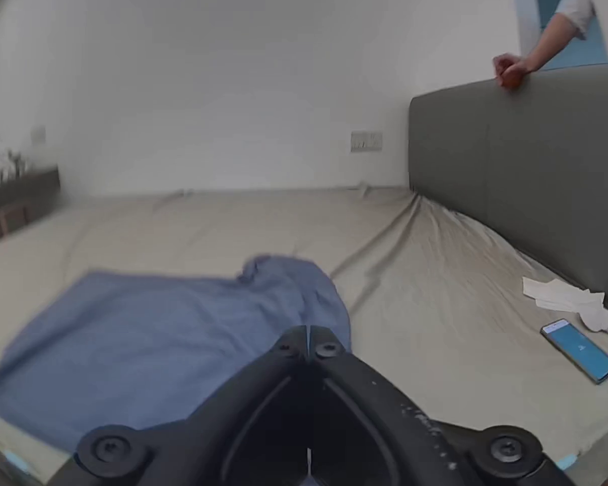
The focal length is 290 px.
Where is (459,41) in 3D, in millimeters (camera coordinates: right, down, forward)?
(644, -814, 856)

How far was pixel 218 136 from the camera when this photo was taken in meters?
1.419

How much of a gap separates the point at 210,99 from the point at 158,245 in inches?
36.18

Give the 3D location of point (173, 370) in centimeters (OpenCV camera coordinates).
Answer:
(-20.1, 20.1, 39.0)

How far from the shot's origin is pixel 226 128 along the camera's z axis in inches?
55.31

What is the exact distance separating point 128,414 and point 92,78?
6.041 ft

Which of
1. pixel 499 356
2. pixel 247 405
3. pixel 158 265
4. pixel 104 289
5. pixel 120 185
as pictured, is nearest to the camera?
pixel 247 405

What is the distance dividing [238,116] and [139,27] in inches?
33.34

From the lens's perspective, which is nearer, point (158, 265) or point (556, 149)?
point (556, 149)

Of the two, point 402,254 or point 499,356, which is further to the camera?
point 402,254

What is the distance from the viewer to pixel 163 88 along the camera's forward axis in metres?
1.296

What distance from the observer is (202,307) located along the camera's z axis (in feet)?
1.800

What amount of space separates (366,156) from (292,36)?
0.770 meters

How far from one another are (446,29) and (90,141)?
205.3cm

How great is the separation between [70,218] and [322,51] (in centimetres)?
155.9

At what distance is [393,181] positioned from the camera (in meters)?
1.548

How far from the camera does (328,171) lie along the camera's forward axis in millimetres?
1519

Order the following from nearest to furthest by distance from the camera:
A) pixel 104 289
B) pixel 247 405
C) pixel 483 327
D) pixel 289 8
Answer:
pixel 247 405, pixel 483 327, pixel 104 289, pixel 289 8

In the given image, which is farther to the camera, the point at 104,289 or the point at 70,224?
the point at 70,224

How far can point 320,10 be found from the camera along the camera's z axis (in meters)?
1.165

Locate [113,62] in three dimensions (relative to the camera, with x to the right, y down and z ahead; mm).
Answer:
(-1142, -1008, 1202)

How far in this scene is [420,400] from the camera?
32.8 centimetres

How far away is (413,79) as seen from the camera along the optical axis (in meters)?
1.321
